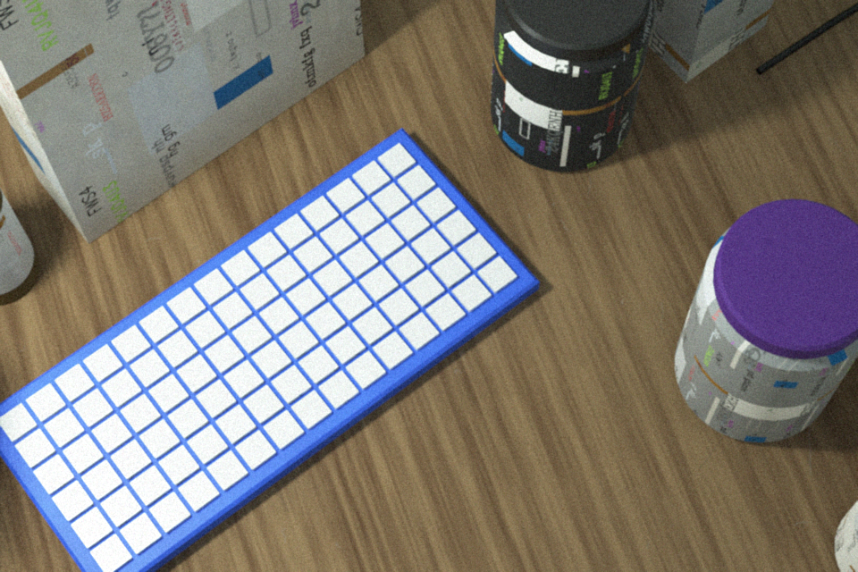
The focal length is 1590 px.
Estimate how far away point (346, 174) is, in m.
0.948
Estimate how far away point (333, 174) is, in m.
0.950
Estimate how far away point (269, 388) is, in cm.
89.0
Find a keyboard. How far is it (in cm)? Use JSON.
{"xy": [257, 359], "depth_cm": 89.7}
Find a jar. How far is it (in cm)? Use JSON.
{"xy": [772, 321], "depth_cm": 77.3}
